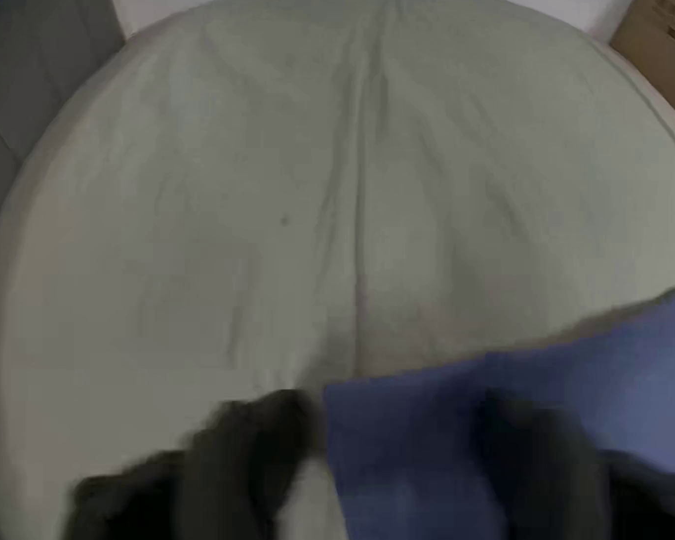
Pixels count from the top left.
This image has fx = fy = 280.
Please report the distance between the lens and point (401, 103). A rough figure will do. About 0.17 m from the camera.
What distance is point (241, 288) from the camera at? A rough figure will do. Depth: 0.12 m.
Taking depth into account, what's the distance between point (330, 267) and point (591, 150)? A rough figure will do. approx 0.22 m
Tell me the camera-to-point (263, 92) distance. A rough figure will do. Point (263, 92) sits about 0.19 m away.
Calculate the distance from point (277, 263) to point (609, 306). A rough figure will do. 0.18 m or so.
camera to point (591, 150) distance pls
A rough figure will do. Around 0.14 m.
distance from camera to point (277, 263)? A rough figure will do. Approximately 0.13 m.
